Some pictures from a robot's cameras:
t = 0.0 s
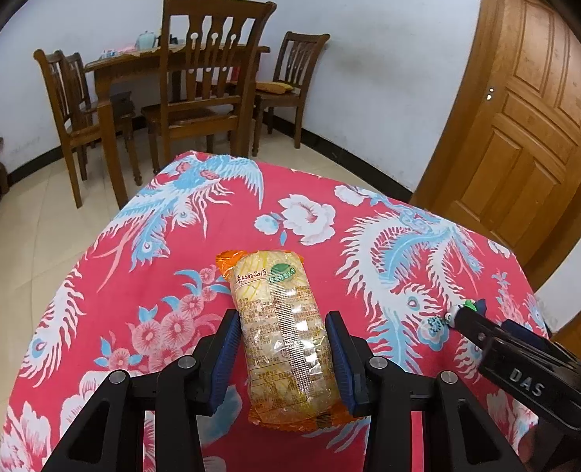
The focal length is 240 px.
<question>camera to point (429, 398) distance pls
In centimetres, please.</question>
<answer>5.8</answer>
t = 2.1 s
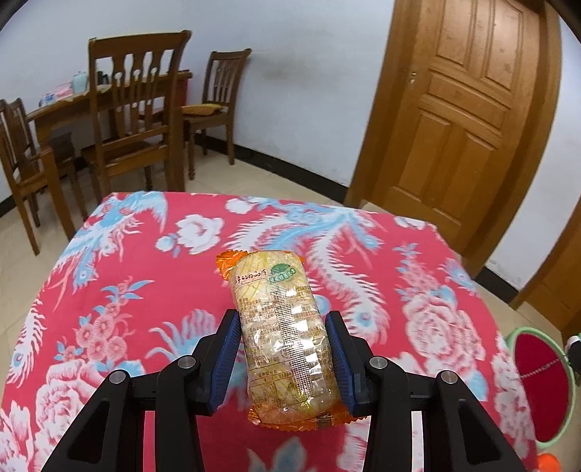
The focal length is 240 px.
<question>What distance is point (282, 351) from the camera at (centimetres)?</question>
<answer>9.7</answer>
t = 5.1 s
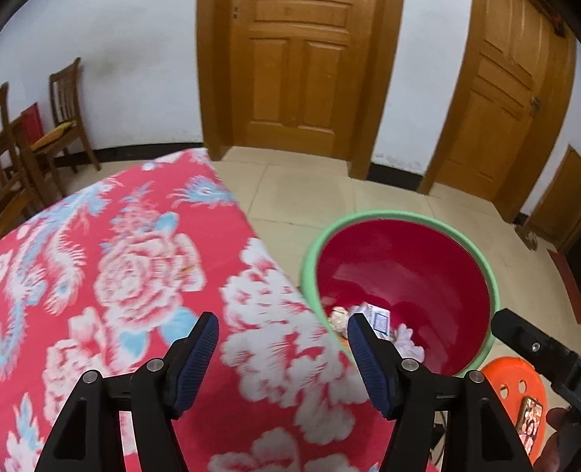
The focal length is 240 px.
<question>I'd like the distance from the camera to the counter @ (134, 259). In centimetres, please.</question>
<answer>20.2</answer>
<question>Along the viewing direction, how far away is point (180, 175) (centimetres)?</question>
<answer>31.0</answer>
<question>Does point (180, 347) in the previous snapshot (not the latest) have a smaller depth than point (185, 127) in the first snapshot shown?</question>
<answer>Yes.</answer>
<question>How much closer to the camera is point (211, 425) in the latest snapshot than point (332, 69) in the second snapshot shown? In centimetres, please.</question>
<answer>106.4</answer>
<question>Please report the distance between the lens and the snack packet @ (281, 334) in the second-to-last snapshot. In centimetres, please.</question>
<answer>10.2</answer>
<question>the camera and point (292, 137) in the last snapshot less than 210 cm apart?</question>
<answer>Yes.</answer>
